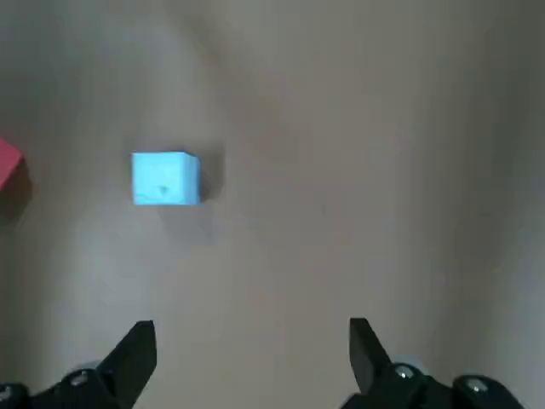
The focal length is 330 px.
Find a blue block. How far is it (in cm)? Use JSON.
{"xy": [165, 176], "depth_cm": 37.6}
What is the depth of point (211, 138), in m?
0.434
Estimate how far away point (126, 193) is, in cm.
44.2
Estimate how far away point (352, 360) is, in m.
0.132
